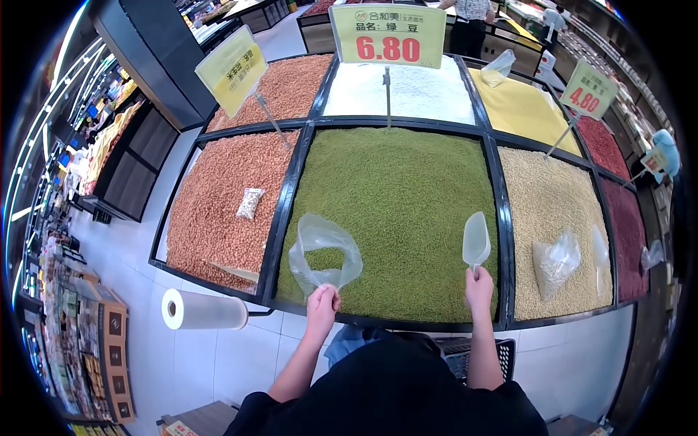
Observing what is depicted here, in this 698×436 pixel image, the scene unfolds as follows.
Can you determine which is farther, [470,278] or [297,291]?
[297,291]

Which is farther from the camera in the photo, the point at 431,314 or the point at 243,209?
the point at 243,209

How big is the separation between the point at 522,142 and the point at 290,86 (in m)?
1.211

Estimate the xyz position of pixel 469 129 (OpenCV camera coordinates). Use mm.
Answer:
(527, -422, 802)

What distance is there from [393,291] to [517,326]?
44.8 centimetres

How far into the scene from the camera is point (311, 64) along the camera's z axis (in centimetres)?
110.8

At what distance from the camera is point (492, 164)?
70.6 cm

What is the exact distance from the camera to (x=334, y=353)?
62.9 cm

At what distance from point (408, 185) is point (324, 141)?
0.440 metres

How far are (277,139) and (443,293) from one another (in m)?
0.906

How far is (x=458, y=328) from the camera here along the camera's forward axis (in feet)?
1.897

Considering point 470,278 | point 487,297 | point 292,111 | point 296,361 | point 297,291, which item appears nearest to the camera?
point 296,361

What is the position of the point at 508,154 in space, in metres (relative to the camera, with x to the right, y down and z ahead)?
(0.705, -0.315, 0.755)

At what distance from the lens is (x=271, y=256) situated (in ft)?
2.356

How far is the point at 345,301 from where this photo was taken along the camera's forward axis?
0.658m

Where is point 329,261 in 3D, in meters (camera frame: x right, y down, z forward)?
(-0.055, 0.105, 0.655)

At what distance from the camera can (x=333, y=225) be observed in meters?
0.540

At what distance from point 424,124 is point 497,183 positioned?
15.11 inches

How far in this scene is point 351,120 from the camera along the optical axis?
35.15 inches

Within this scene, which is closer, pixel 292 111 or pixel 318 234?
pixel 318 234

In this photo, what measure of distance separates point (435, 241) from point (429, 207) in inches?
4.18

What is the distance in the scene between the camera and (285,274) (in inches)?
27.98

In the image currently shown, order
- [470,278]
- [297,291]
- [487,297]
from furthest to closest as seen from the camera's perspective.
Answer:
[297,291], [470,278], [487,297]
